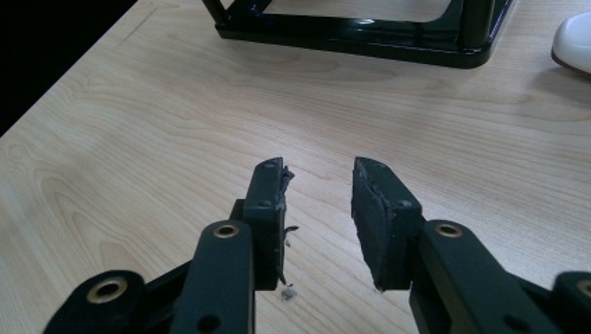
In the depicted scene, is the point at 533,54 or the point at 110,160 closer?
the point at 533,54

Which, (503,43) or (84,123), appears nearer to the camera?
(503,43)

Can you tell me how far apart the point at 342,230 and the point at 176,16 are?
386mm

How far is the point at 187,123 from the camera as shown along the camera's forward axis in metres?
0.285

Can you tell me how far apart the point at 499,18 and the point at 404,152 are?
0.113 metres

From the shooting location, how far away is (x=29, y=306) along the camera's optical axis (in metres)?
0.241

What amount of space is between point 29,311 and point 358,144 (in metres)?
0.286

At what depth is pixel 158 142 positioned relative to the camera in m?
0.286

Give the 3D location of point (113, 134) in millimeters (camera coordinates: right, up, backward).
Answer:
(-193, 35, -321)

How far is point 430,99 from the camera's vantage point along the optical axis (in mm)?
202

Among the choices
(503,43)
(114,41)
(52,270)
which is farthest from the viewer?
(114,41)

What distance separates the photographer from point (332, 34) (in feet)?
0.837

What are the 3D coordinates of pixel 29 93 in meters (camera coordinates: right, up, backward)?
(-0.408, 0.112, -0.464)

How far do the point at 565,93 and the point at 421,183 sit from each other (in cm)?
9.6

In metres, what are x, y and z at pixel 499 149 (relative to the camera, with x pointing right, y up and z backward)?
(0.116, 0.010, -0.170)

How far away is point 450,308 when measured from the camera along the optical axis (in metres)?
0.055

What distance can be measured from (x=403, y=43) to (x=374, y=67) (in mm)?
26

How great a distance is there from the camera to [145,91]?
341 millimetres

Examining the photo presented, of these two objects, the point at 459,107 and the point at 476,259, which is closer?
the point at 476,259

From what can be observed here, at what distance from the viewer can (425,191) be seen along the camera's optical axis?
17.3 cm

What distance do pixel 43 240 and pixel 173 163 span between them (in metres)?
0.144

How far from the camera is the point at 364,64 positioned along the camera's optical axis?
0.787 feet

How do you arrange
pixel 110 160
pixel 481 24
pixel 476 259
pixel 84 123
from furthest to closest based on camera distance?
pixel 84 123 > pixel 110 160 > pixel 481 24 > pixel 476 259
